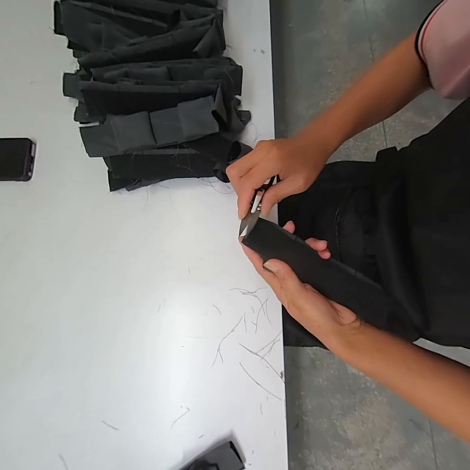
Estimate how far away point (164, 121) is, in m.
0.304
